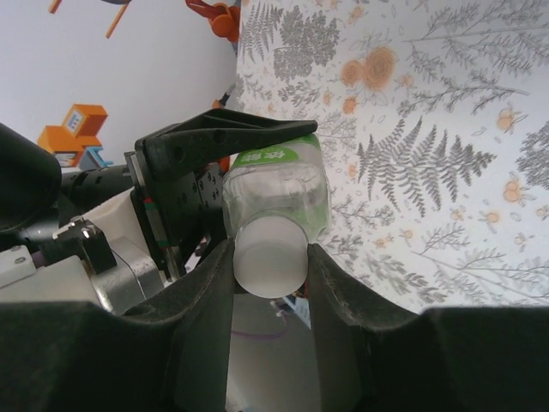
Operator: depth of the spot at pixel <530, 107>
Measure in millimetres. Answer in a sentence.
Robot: The estimated depth of the spot at pixel <530, 107> from the camera is 259 mm.
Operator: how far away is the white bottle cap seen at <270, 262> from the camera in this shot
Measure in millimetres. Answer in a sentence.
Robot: From the viewpoint of this photo, the white bottle cap seen at <270, 262> is 138 mm away.
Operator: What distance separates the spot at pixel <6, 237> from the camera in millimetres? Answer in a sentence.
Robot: Relative to the camera, the spot at pixel <6, 237> sits at a depth of 219 mm.
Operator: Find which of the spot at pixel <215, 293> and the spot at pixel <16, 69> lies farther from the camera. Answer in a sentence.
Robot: In terms of distance to the camera, between the spot at pixel <215, 293> and the spot at pixel <16, 69> the larger belongs to the spot at pixel <16, 69>.
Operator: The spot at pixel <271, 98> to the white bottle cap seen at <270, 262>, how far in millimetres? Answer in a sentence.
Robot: The 3D distance between the spot at pixel <271, 98> and the white bottle cap seen at <270, 262> comes to 477 mm.
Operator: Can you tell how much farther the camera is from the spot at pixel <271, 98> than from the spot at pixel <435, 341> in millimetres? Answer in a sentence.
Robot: From the viewpoint, the spot at pixel <271, 98> is farther than the spot at pixel <435, 341> by approximately 532 mm.
